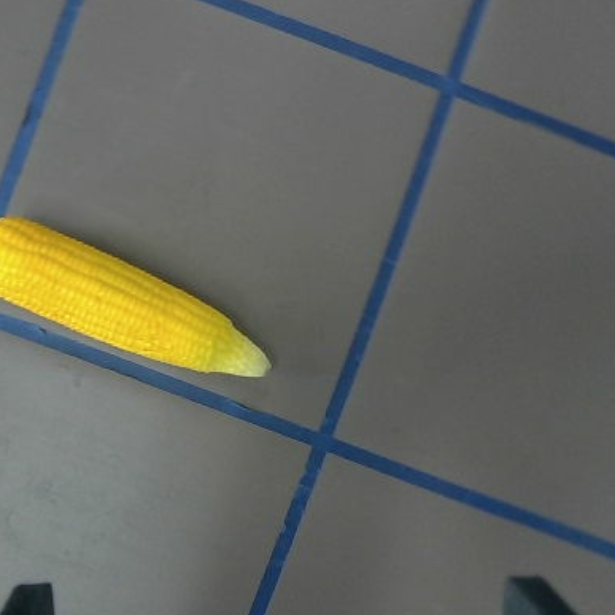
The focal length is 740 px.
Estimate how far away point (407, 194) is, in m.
0.465
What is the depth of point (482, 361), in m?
0.466
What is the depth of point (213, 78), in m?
0.463
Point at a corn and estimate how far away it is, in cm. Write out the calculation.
Pixel: (29, 264)
Edges: (107, 343), (140, 268)
Apparent size = √((140 - 107)² + (343 - 268)²) = 82 px
True size ≈ 4.8 cm
Depth = focal length · true size / apparent size = 740 · 4.8 / 82 = 43.3 cm
